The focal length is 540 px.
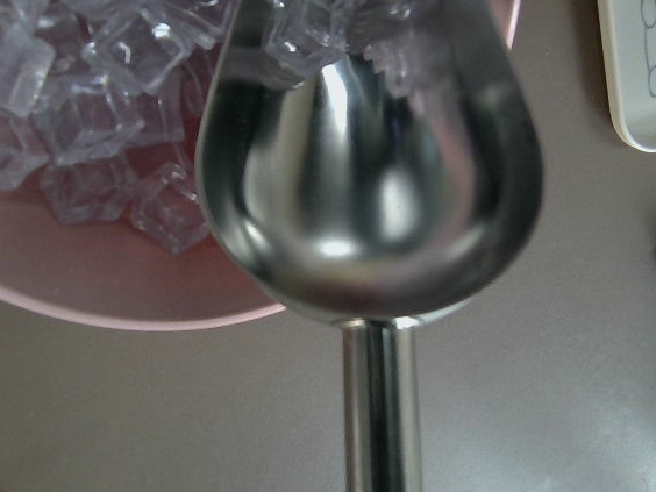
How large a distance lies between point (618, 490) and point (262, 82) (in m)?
0.45

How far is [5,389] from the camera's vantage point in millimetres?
247

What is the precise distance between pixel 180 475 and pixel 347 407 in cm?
22.5

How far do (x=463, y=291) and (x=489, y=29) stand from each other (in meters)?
0.07

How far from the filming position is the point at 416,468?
9.5 cm

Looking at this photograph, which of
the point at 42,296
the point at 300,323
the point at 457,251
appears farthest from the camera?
the point at 300,323

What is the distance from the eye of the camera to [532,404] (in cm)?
36.3

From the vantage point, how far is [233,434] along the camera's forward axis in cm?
29.3

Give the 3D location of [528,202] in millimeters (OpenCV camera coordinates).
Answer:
(46, -10, 122)

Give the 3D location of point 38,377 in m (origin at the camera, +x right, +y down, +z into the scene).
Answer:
(-0.133, 0.060, 0.250)

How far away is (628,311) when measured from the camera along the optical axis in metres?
0.37

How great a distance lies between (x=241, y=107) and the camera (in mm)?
121

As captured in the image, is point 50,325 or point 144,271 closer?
point 144,271

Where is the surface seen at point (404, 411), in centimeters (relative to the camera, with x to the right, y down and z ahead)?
(1.4, 2.9, 9.7)

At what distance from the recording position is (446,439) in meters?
0.35

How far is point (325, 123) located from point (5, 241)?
121 millimetres

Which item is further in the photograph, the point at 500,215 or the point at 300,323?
the point at 300,323

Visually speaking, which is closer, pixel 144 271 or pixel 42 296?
pixel 42 296

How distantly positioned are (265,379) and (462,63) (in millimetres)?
213

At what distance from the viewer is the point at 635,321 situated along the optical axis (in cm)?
37.3

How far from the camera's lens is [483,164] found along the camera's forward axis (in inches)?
4.61

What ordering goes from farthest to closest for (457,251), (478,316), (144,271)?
(478,316) > (144,271) > (457,251)

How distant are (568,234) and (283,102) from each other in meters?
0.26
